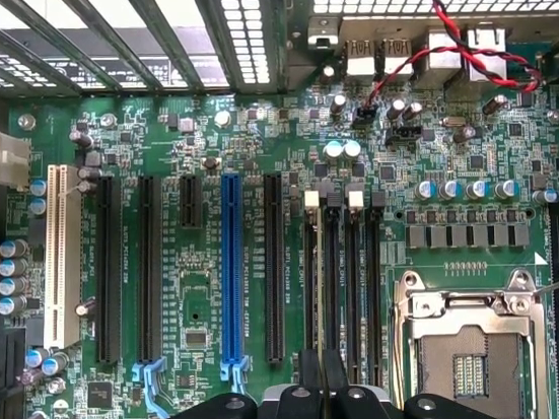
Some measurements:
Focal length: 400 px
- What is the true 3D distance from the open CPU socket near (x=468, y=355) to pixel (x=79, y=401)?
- 7.6 inches
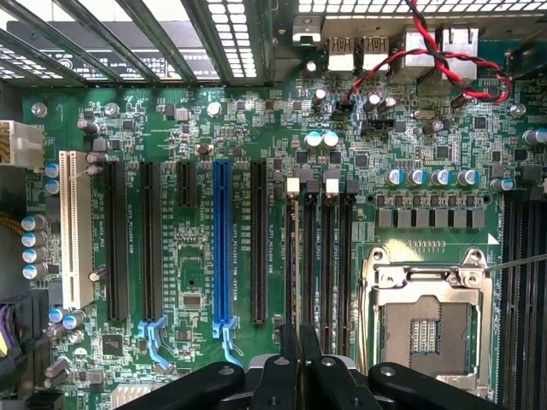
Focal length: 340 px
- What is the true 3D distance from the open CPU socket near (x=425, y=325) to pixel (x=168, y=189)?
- 6.6 inches
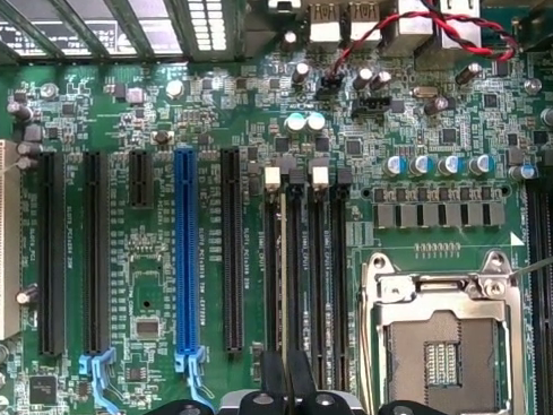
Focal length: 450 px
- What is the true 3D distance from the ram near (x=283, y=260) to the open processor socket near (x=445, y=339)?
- 3.3 inches
